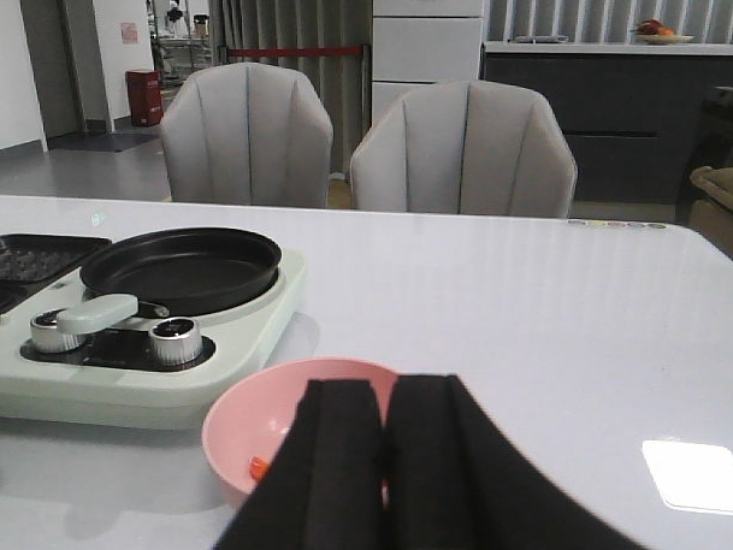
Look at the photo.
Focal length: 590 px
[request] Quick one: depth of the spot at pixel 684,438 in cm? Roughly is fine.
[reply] around 42cm
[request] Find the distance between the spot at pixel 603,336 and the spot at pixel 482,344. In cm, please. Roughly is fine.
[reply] around 12cm
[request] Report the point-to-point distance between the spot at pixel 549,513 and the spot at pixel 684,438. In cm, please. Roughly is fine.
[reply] around 41cm
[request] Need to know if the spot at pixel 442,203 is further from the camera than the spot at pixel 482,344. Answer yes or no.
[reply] yes
